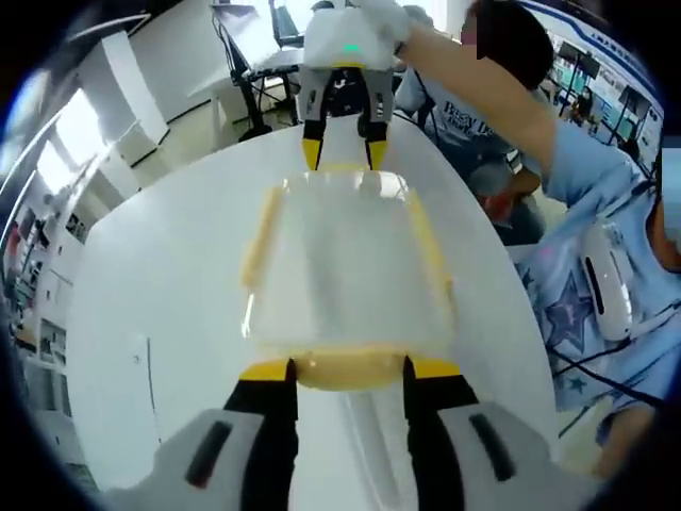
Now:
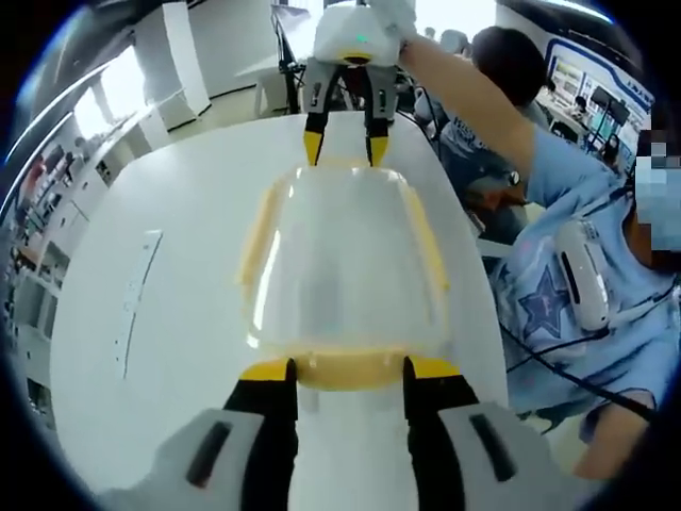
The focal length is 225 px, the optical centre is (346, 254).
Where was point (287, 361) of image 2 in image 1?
on the gripper
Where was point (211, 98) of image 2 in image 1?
[168, 123]
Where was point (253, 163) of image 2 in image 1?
[227, 220]
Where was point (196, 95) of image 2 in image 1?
[152, 123]
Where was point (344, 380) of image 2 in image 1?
moved
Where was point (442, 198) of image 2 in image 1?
[478, 232]
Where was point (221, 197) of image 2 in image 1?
[201, 282]
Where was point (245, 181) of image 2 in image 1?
[224, 252]
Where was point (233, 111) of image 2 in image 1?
[193, 131]
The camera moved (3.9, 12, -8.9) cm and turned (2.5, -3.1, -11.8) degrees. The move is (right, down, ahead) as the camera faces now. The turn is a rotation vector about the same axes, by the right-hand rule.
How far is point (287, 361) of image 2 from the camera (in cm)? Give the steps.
In image 1: it moves with the camera, so can't triangulate
Depth: about 9.9 cm
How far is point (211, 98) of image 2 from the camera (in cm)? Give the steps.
In image 1: (168, 123)
Lens distortion: too large to triangulate
Depth: about 329.1 cm
